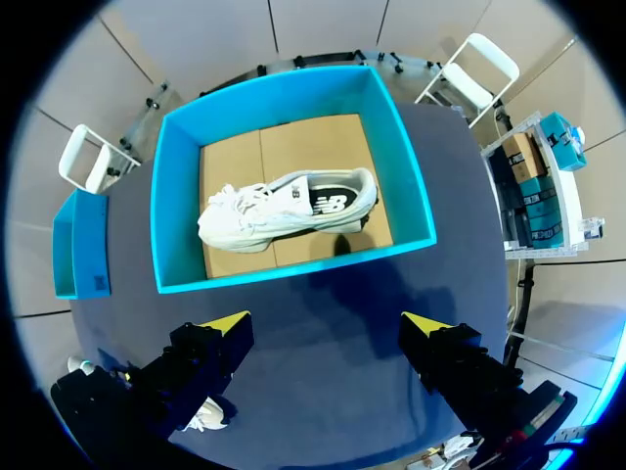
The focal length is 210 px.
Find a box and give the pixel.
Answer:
[294,262]

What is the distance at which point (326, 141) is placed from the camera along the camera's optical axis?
14.56 inches

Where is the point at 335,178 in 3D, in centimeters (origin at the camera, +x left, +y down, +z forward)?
(-1.3, -9.0, 29.2)

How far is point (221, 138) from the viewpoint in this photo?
0.36 metres

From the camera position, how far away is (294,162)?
0.36 metres

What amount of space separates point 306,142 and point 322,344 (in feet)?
1.25

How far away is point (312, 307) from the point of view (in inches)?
13.76

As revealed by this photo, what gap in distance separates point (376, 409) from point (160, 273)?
0.49 metres

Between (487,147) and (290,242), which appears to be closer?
(290,242)

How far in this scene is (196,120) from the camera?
27.3 cm

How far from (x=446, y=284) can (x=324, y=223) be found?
0.928 ft

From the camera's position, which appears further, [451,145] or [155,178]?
[451,145]

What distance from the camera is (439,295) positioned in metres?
0.36

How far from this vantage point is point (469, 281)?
36.2 cm

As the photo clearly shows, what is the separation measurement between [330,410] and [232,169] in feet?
1.77

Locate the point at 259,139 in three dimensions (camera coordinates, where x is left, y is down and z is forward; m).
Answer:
(0.136, -0.204, 0.365)

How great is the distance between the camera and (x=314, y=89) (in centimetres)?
28.7

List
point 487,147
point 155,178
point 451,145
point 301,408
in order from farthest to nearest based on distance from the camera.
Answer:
point 487,147
point 451,145
point 301,408
point 155,178
